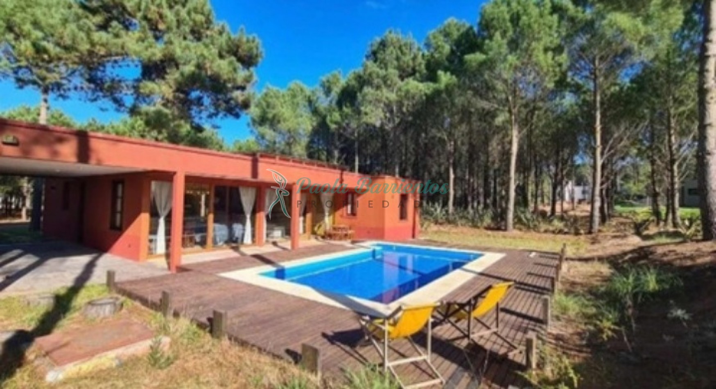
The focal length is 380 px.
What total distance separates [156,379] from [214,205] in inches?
333

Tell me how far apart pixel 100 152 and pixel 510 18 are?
660 inches

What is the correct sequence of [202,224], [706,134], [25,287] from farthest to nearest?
1. [202,224]
2. [706,134]
3. [25,287]

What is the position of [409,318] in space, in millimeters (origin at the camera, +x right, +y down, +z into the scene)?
(543, 1294, 3961)

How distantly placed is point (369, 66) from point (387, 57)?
2025 mm

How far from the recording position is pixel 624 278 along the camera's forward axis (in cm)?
756

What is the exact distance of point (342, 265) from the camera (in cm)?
1147

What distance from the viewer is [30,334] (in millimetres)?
4965

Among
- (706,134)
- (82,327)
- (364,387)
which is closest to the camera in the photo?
(364,387)

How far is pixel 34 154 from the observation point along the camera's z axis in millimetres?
6664

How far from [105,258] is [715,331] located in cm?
1213

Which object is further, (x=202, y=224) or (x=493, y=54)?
(x=493, y=54)

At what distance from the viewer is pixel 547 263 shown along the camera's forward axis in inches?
423

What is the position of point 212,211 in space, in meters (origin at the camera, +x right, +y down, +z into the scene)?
(-4.41, 0.50, 11.51)

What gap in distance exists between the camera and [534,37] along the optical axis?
54.3 ft

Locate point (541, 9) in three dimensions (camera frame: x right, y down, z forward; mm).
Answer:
(8041, -8086, 16578)

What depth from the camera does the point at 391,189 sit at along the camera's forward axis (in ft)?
53.7

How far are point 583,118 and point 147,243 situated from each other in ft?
74.3

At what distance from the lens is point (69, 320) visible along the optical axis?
18.2 feet

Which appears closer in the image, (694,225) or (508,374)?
(508,374)

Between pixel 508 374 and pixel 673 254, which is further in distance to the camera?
pixel 673 254

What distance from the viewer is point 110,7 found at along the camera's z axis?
1495 centimetres

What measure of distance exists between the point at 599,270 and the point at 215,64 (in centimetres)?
1566
